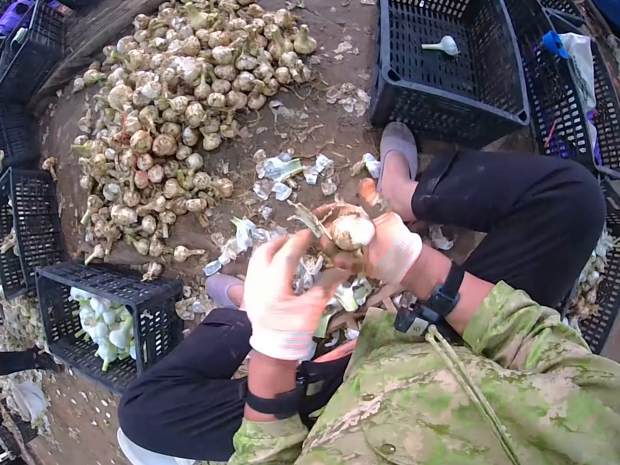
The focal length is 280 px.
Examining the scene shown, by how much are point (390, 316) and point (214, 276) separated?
0.467 meters

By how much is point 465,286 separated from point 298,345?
20.4cm

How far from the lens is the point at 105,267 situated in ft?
2.294

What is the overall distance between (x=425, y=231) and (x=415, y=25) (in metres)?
0.574

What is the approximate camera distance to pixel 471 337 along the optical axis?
275mm

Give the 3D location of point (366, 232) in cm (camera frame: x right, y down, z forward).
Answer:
(6.2, 0.0, 30.1)

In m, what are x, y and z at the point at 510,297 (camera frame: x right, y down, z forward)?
(0.236, 0.072, 0.257)

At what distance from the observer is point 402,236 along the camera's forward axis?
0.296m

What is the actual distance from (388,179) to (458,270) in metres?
0.291

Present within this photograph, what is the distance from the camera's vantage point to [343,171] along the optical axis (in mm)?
646

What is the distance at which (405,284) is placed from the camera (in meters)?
0.318

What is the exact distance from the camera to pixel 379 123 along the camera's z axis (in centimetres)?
57.0

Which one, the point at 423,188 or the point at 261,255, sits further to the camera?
the point at 423,188

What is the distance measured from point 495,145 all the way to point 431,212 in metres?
0.332

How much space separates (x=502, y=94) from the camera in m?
0.442

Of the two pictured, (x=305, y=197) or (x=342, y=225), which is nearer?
(x=342, y=225)

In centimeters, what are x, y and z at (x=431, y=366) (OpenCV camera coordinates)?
(12.7, 13.6, 24.4)

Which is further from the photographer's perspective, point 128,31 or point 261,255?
point 128,31

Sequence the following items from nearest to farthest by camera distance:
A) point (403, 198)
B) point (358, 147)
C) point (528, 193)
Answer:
point (528, 193) → point (403, 198) → point (358, 147)

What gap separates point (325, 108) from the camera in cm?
64.1

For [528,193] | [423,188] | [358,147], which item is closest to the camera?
[528,193]

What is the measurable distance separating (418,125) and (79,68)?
1339mm

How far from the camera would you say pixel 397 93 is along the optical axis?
0.438 meters
